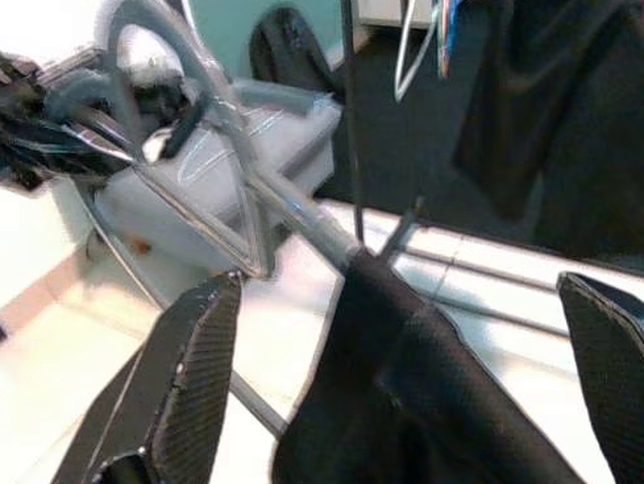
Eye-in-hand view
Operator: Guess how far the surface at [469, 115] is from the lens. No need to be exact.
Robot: about 32 inches
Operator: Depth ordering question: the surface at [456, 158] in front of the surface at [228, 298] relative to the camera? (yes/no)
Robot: no
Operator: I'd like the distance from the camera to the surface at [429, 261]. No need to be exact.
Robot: about 50 inches
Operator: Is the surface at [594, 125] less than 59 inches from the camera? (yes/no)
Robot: yes
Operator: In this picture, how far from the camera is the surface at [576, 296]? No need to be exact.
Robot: about 4 inches
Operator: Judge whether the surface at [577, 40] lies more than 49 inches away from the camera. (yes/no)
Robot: no
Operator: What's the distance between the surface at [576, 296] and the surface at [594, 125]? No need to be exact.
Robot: about 23 inches
